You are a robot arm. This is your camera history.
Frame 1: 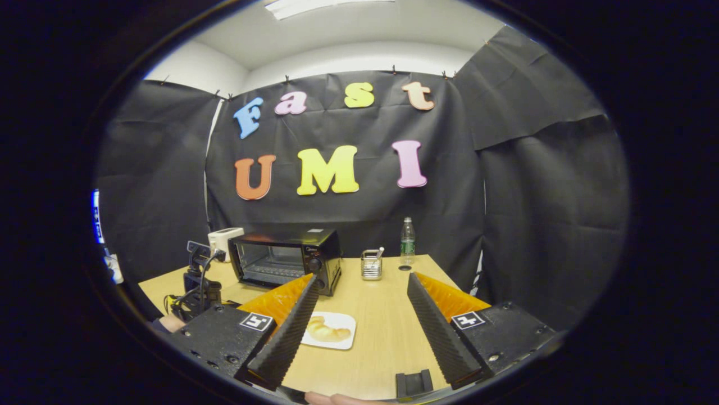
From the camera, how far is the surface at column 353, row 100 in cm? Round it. 102 cm
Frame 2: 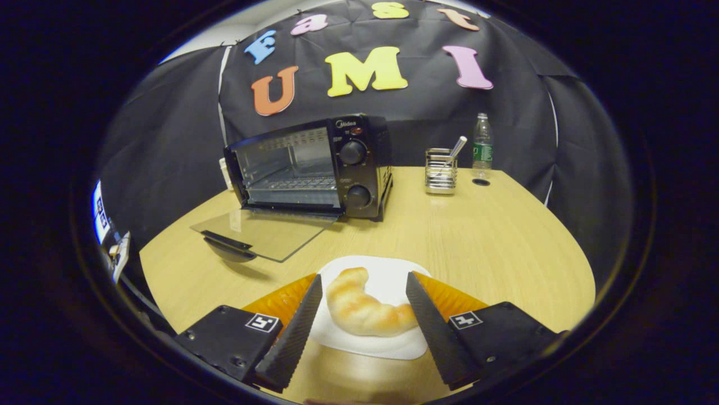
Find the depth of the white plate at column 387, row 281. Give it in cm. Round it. 19 cm
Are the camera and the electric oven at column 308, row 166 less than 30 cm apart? No
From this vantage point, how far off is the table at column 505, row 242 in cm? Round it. 22 cm
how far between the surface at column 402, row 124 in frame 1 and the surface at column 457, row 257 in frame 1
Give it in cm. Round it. 96 cm
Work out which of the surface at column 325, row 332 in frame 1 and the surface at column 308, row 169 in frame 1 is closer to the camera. The surface at column 325, row 332 in frame 1
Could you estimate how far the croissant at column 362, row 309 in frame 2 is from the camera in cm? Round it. 13 cm
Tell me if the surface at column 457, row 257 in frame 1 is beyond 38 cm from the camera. Yes
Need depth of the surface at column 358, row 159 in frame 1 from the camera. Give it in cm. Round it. 100 cm
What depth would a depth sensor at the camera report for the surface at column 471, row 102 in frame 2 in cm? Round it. 52 cm
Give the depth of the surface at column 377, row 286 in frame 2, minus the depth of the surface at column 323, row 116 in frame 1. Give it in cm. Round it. -84 cm
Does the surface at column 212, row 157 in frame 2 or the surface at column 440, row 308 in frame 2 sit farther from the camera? The surface at column 212, row 157 in frame 2
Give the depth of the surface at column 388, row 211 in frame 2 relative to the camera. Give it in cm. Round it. 37 cm
